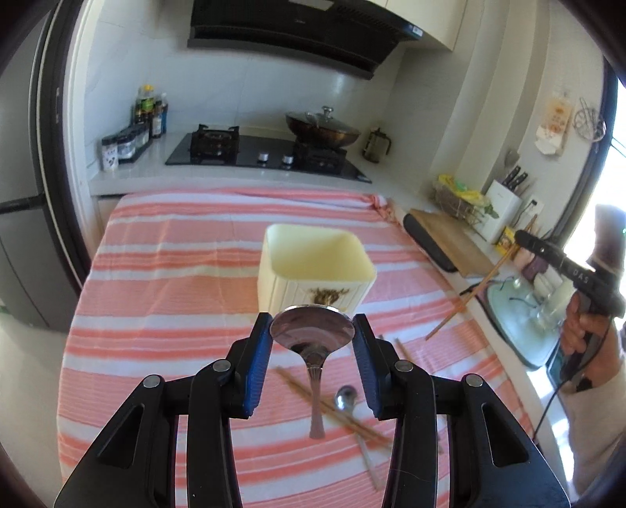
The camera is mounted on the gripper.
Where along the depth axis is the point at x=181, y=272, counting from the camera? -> Roughly 40.7 centimetres from the viewpoint.
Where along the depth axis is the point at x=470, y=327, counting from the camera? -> Roughly 47.8 centimetres from the viewpoint.
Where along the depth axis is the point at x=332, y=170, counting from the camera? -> Roughly 87.5 centimetres from the viewpoint.
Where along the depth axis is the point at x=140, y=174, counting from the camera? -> Roughly 54.3 centimetres from the viewpoint.
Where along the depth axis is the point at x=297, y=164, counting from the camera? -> Roughly 83.0 centimetres from the viewpoint.
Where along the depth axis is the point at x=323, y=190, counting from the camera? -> Roughly 72.2 centimetres from the viewpoint.
